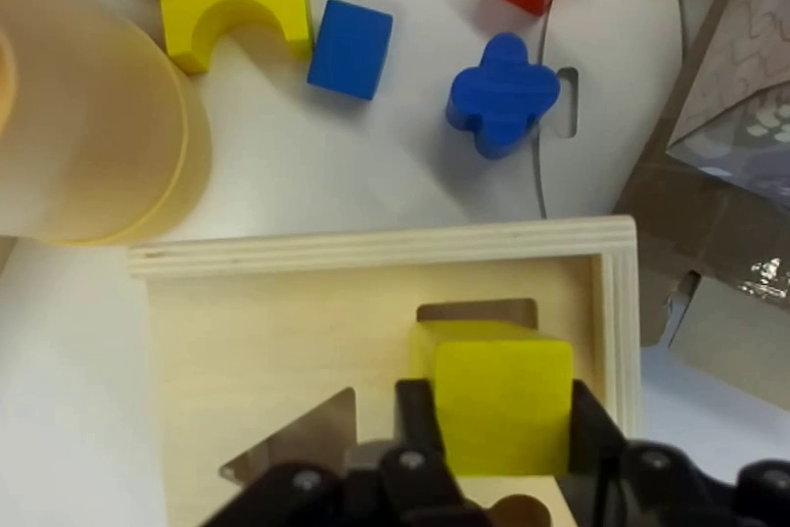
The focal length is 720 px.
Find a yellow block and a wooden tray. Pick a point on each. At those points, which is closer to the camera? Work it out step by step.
Yellow block: at (497, 368), depth ≈ 14.9 cm
Wooden tray: at (280, 312), depth ≈ 20.1 cm
Comparison: 14.9 < 20.1
Answer: yellow block
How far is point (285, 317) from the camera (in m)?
0.202
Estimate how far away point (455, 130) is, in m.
0.326
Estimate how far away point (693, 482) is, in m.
0.121
